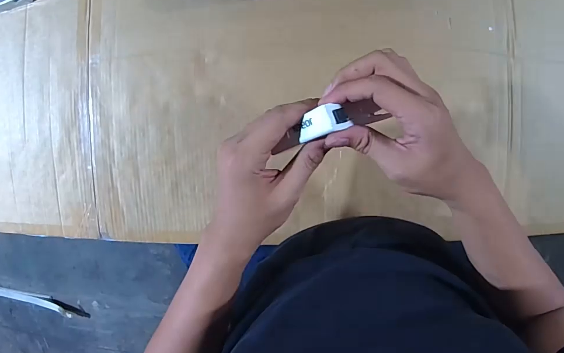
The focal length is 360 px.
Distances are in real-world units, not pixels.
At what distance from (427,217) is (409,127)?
0.256 m

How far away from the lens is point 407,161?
270mm

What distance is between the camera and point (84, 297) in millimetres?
1317

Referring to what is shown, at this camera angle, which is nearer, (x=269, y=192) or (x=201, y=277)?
(x=269, y=192)

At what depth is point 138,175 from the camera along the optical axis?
19.02 inches

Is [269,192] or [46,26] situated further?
[46,26]

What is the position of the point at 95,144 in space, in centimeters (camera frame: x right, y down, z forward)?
(-27.3, -4.9, 47.7)

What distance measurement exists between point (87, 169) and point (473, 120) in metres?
0.565

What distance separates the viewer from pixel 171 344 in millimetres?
352

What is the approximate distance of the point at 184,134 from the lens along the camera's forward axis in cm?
47.1

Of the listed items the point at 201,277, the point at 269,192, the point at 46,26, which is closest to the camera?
the point at 269,192

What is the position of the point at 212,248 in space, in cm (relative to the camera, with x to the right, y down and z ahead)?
(-6.6, 6.9, 33.6)

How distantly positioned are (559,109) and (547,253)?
117.6cm

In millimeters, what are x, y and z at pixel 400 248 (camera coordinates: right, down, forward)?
(128, 77, 369)

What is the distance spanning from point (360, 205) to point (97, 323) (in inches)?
54.97

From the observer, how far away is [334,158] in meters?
0.474

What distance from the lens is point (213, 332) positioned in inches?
13.97

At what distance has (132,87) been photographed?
0.461 metres

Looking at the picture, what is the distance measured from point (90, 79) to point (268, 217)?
0.351m

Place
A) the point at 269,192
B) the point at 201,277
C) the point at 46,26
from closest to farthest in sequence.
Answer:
the point at 269,192 < the point at 201,277 < the point at 46,26

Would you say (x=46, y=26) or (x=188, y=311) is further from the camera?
(x=46, y=26)

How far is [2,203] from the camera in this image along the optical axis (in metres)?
0.498

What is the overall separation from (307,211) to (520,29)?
43.1cm
